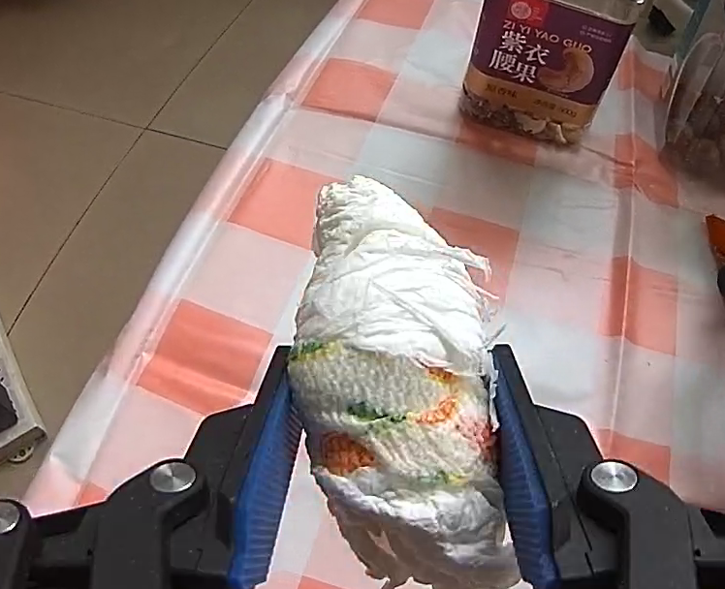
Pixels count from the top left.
Estimate the camera's range to the crumpled tissue wad near [397, 383]. Measure in m.

The depth of the crumpled tissue wad near [397, 383] is 0.101 m.

Which is the more distant of the spot at pixel [184, 119] and the purple label near [548, 63]?

Between the spot at pixel [184, 119] and the purple label near [548, 63], the object deeper in the scene is the spot at pixel [184, 119].

Need to know the nearer one: the spot at pixel [564, 217] or the spot at pixel [257, 79].

In this photo, of the spot at pixel [564, 217] and the spot at pixel [257, 79], the one closer to the camera is the spot at pixel [564, 217].

Find the distance between the spot at pixel [241, 108] and the camera. Measure in m.

The spot at pixel [241, 108] lies at roughly 0.788 m from the camera.

I'd like the distance from the camera to the spot at pixel [464, 398]. Measure in m.

The camera sees the spot at pixel [464, 398] at a depth of 0.103 m.

what depth is the spot at pixel [663, 100] at
Measure in m.

The camera's distance to the spot at pixel [663, 100] comes out to 0.410 m.

Depth reading at the spot at pixel [691, 363] (m)?

Measured from the camera, the spot at pixel [691, 363] is 0.312 m away.

